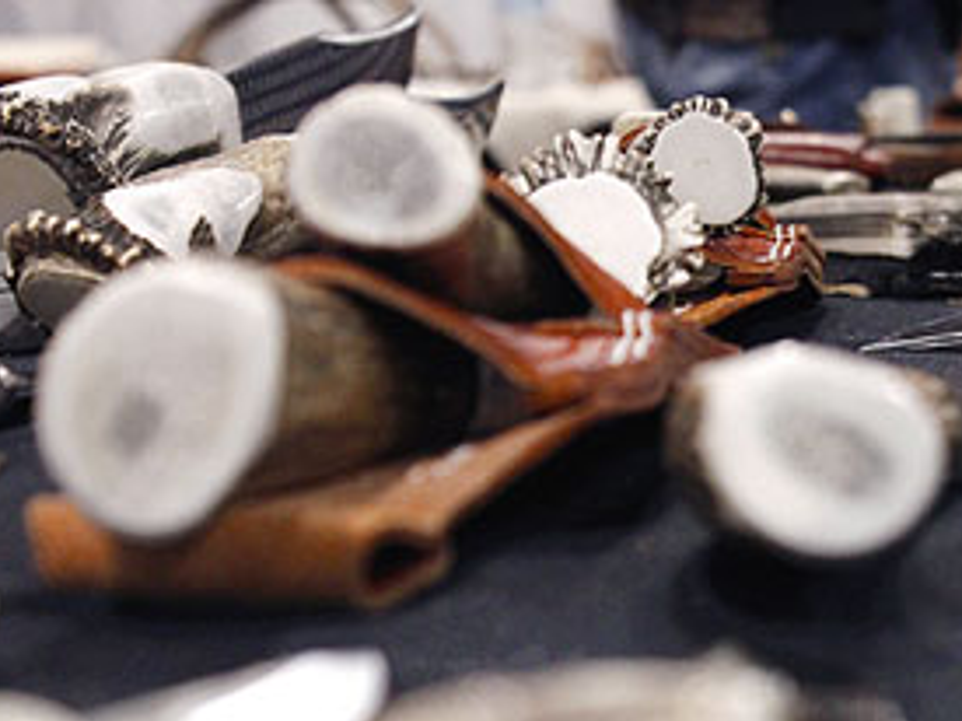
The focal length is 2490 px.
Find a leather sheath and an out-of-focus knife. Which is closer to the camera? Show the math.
Leather sheath: at (404, 495), depth ≈ 44.4 cm
Out-of-focus knife: at (320, 71), depth ≈ 79.2 cm
Comparison: 44.4 < 79.2
Answer: leather sheath
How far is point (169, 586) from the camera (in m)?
0.440
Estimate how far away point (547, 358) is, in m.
0.475
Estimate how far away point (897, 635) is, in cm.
43.5
